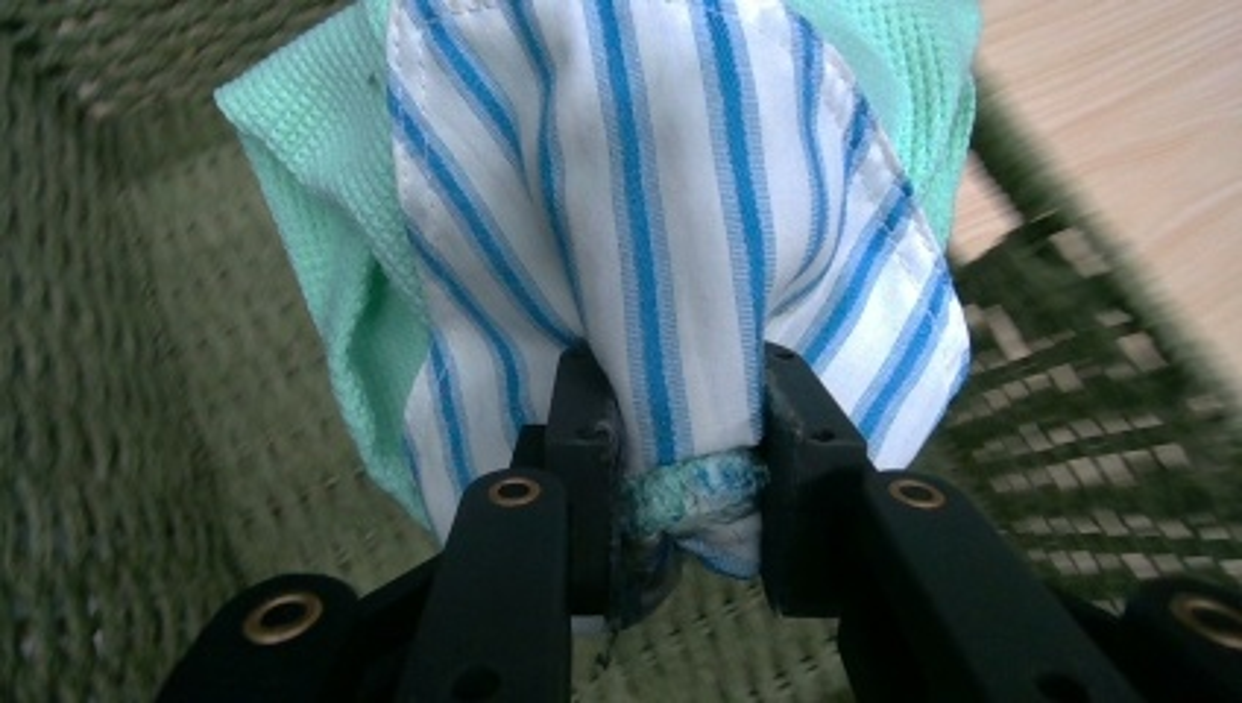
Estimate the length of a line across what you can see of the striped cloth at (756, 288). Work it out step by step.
Physical span ≈ 8.5 cm
Edge pixels: (426, 288), (950, 288)
Span in the image = 950 - 426 = 524 px
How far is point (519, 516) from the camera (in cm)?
6.6
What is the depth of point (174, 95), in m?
0.28
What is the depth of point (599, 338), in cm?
8.9
